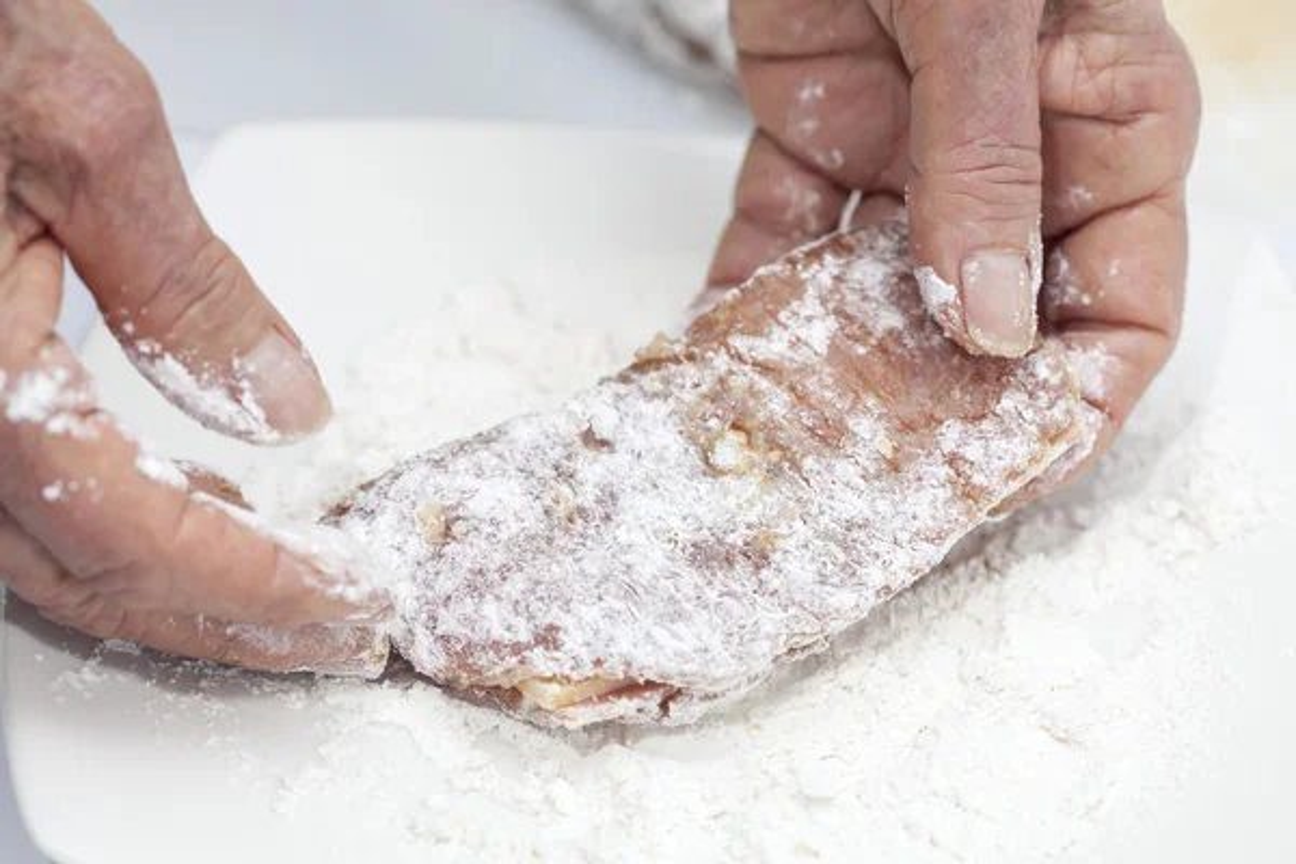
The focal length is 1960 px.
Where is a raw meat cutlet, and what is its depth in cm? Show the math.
Location: (709, 495)
Opposite edges: (398, 631), (1059, 353)
Size in the image = √((1059 − 398)² + (631 − 353)²) = 717 px
Physical size ≈ 11.5 cm
Depth = focal length × physical size ÷ size in the image = 1960 × 11.5 ÷ 717 = 31.4 cm
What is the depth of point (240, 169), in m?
0.400
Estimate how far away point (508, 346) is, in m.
0.379
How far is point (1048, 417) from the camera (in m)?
0.325
